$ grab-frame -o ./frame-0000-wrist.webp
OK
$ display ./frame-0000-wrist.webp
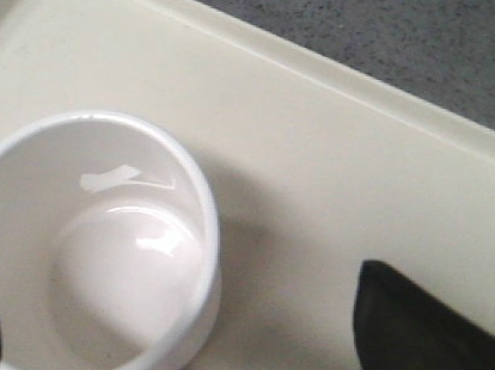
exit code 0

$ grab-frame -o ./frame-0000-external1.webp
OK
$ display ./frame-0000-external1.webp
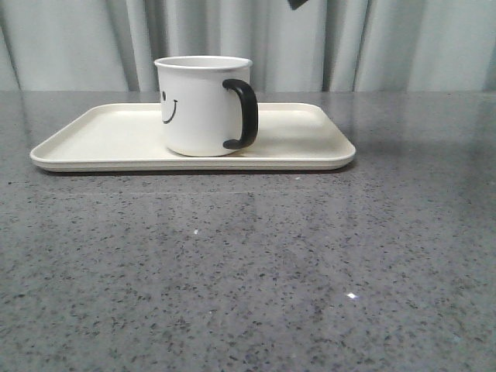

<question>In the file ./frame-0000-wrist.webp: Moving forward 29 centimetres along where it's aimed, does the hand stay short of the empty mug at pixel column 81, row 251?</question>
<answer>No.</answer>
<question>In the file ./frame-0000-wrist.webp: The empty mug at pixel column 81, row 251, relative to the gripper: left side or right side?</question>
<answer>left</answer>
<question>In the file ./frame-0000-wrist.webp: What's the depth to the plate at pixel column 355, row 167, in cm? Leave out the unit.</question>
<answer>28.0</answer>
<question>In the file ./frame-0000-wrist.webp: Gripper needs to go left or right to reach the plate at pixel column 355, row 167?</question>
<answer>right</answer>
